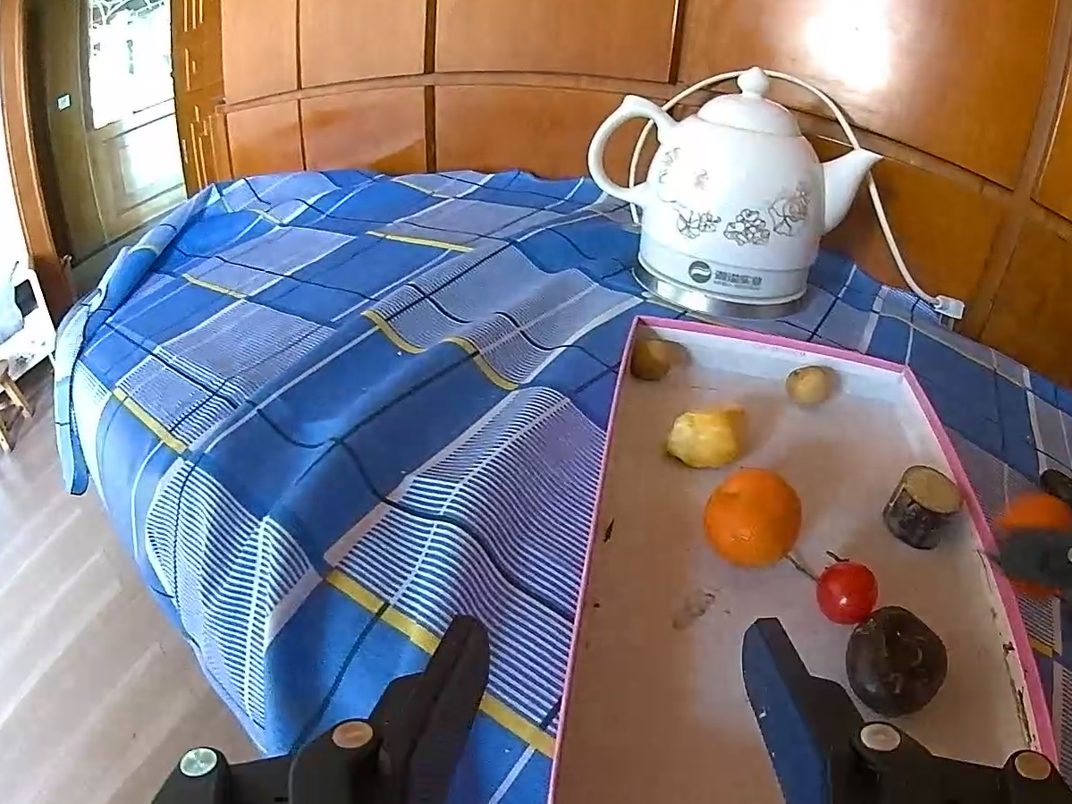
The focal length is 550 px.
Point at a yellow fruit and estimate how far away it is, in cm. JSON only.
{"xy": [704, 437], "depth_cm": 26.7}
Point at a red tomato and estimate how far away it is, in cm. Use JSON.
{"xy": [843, 587], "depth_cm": 20.7}
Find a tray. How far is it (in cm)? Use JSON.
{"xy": [664, 797], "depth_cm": 16.3}
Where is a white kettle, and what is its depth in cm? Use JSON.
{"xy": [739, 199], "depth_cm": 35.6}
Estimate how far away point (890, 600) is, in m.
0.23
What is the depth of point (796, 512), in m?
0.22
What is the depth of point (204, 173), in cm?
162.0
